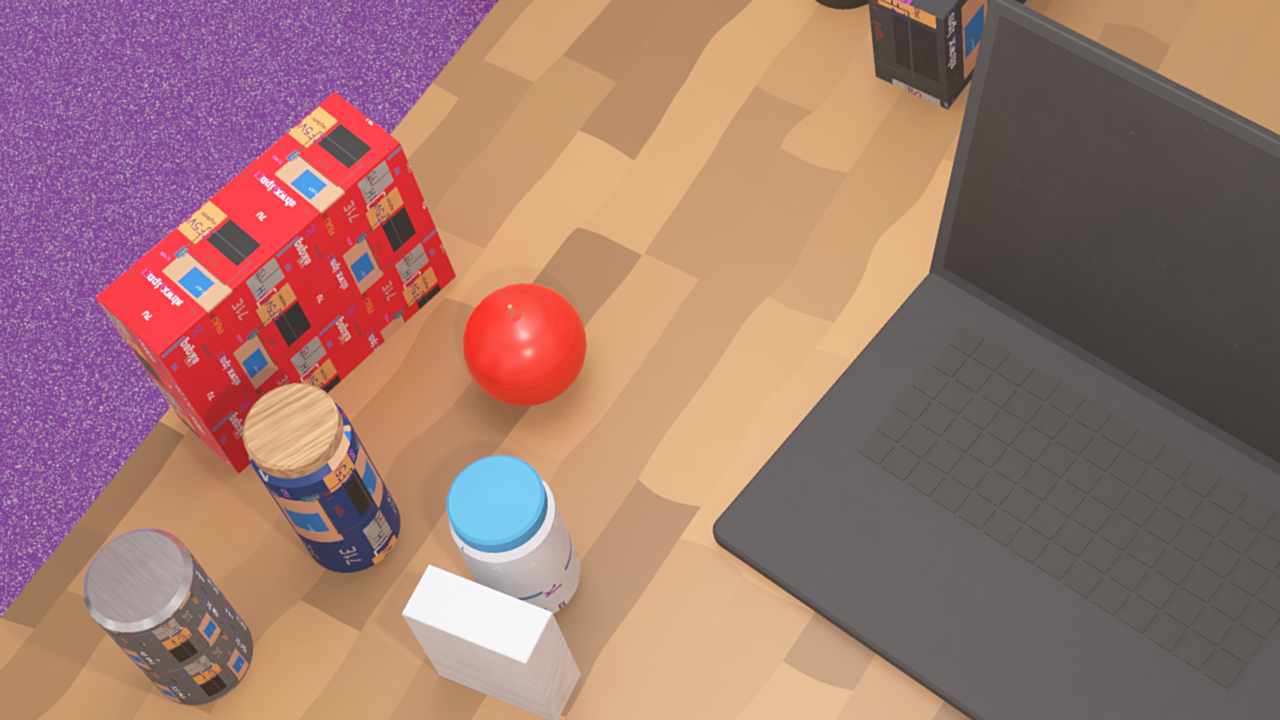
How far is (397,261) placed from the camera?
139.0 centimetres

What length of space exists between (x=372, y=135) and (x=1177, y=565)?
0.554 m

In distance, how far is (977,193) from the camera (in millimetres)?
1317

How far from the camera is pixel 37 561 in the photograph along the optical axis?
8.129 feet

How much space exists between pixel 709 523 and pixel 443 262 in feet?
0.866

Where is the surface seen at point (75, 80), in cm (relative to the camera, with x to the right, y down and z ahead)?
(-75.7, -37.5, 285.2)

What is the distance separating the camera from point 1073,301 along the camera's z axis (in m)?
1.309

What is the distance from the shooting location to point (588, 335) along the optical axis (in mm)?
1411

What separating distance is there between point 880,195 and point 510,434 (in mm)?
297

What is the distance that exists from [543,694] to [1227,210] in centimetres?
47.9

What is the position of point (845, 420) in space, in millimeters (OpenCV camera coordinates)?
(129, 38, 1334)

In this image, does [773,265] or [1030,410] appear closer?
[1030,410]

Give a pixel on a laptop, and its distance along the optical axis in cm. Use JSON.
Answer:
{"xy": [1060, 411], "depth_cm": 131.4}

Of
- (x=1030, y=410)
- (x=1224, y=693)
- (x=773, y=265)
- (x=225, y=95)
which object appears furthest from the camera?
(x=225, y=95)

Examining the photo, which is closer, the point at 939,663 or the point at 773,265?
the point at 939,663

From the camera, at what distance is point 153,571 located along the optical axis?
122.9 cm

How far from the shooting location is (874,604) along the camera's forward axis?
1.268 m

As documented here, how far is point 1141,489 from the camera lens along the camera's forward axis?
4.194 feet
